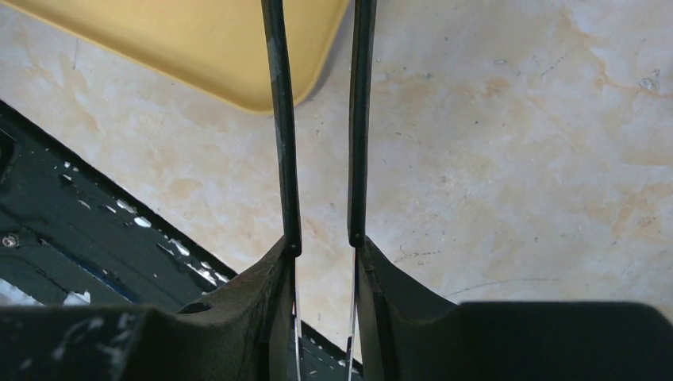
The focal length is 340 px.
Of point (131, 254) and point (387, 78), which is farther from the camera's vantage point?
point (131, 254)

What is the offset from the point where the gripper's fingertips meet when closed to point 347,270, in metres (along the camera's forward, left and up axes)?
(0.097, -0.011, -0.035)

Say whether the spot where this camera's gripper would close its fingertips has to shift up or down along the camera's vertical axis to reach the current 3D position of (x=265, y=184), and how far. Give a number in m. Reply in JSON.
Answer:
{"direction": "up", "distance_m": 0.026}

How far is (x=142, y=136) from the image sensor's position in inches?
9.06

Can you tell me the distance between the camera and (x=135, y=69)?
21.8 centimetres

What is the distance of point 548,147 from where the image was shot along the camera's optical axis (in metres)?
0.213

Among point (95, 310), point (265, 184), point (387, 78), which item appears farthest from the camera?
point (265, 184)

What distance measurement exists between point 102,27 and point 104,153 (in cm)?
8.1

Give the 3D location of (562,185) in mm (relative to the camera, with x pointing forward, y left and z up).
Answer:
(218, -145, 5)

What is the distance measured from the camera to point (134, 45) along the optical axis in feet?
0.671

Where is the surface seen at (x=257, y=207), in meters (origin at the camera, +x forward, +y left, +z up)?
(0.238, 0.055, -0.010)

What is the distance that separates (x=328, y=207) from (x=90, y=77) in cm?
17.8

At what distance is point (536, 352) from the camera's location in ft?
0.101

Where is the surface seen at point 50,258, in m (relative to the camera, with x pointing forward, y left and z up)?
(0.254, 0.214, -0.049)

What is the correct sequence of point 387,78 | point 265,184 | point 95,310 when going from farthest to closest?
point 265,184
point 387,78
point 95,310

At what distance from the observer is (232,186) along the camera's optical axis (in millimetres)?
235

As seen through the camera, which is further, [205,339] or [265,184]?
[265,184]

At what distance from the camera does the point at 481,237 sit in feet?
0.761

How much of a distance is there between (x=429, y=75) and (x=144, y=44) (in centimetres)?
17.3

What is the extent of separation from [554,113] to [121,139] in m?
0.280

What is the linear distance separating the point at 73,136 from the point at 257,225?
14.0 centimetres

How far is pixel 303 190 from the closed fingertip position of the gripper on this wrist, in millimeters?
88

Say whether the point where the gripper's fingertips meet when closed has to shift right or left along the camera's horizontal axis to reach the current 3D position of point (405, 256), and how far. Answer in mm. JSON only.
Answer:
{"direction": "right", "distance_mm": 52}

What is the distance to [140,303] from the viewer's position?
10.32 inches

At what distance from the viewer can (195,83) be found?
203 millimetres

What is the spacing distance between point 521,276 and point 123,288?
0.292 metres

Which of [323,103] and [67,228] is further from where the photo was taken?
[67,228]
